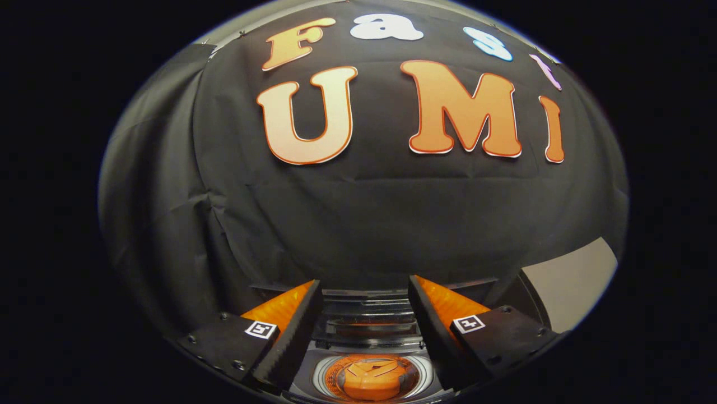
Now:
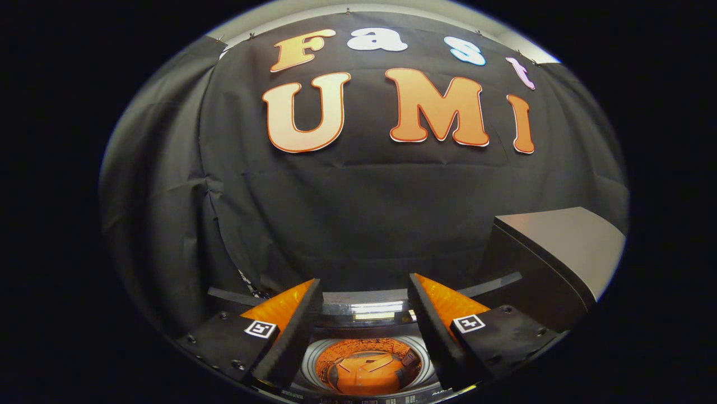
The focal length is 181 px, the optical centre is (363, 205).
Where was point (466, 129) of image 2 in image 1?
[498, 137]
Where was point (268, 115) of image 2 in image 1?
[265, 121]
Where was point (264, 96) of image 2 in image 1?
[259, 99]
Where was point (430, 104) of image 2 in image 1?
[457, 106]
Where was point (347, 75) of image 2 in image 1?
[353, 70]
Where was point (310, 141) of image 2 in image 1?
[315, 152]
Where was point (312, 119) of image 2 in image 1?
[315, 125]
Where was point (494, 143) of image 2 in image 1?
[526, 153]
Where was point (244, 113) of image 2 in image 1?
[239, 117]
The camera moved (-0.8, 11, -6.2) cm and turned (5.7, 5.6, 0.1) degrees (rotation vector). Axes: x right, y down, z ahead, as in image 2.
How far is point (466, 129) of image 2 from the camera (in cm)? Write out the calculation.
Match in image 1: (498, 137)
Lens distortion: too large to triangulate
Depth ~ 48.1 cm
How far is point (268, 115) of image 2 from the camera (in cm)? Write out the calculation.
Match in image 1: (265, 121)
Lens distortion: too large to triangulate
Depth ~ 49.3 cm
